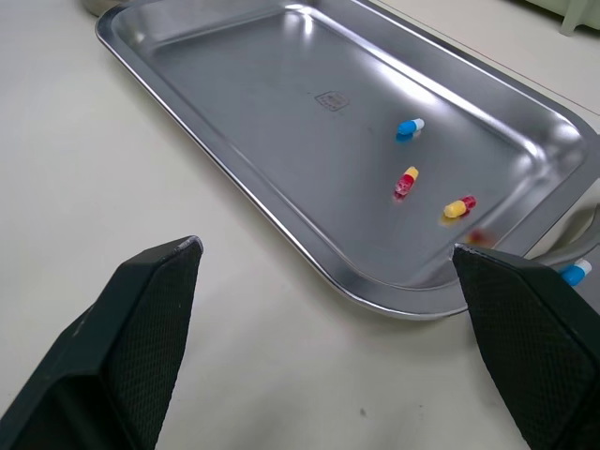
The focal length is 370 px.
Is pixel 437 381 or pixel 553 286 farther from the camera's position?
pixel 437 381

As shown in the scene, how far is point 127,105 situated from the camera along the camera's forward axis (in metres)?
0.237

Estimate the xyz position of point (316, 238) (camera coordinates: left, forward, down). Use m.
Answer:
(-0.007, 0.157, 0.004)

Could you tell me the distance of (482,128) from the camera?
0.836 feet

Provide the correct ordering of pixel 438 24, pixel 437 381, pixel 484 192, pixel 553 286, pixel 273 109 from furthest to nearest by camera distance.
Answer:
pixel 438 24 → pixel 273 109 → pixel 484 192 → pixel 437 381 → pixel 553 286

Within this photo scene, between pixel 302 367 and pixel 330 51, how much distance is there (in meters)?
0.262

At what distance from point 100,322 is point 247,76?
24.5 cm

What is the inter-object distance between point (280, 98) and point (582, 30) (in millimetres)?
357

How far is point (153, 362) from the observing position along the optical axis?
0.069 m

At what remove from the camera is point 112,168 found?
203 millimetres

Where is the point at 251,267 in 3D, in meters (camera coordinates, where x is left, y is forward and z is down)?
(0.023, 0.172, 0.019)

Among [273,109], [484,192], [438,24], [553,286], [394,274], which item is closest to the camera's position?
[553,286]

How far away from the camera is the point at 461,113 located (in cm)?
26.4

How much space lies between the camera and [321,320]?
6.29 inches

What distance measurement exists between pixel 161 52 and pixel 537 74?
1.052ft

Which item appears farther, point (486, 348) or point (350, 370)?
point (350, 370)

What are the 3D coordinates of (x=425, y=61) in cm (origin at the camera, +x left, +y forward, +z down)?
(-10.0, 28.7, -13.3)

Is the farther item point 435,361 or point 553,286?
point 435,361

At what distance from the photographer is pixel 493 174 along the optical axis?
233mm

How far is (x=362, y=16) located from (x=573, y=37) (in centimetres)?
23.5

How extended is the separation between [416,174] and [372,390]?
0.123 m

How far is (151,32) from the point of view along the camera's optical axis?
0.276m

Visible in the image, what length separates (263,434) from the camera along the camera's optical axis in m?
0.130
